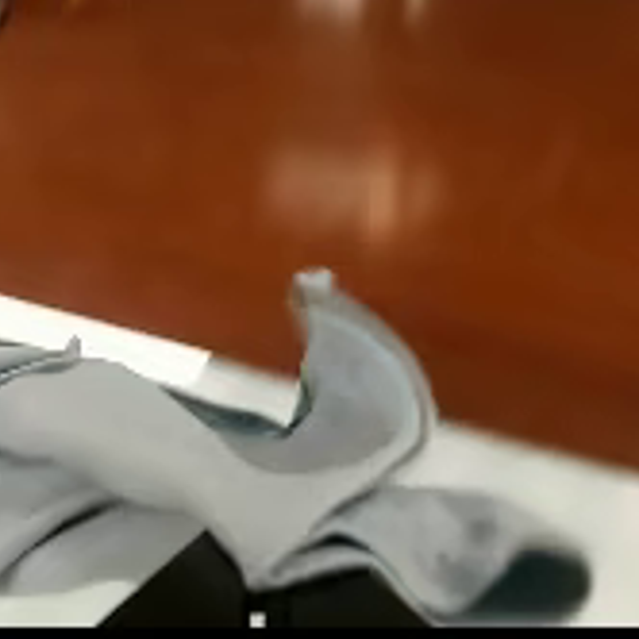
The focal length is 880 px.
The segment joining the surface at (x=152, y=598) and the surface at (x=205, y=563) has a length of 2cm.
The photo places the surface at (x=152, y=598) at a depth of 14cm.
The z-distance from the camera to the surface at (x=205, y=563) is 15cm.
